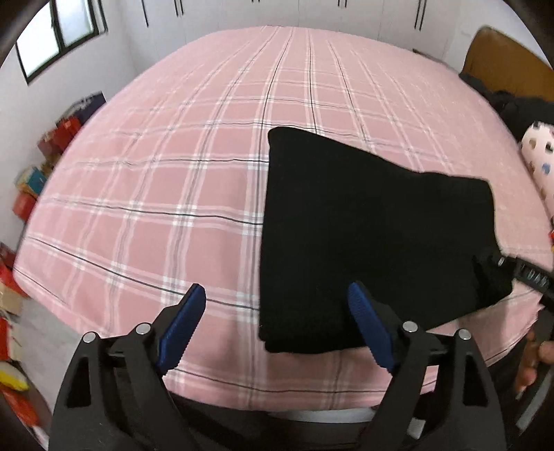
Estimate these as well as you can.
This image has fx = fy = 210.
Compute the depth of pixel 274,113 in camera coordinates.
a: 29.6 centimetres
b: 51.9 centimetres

a

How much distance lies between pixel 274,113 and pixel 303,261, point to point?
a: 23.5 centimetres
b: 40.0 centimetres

a

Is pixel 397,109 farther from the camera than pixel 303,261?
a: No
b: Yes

b

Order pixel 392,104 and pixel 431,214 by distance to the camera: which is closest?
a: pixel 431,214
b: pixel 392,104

a

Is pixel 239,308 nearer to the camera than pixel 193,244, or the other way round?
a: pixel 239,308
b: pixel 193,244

a

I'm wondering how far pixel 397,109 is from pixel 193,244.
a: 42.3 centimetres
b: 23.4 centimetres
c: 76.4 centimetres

a

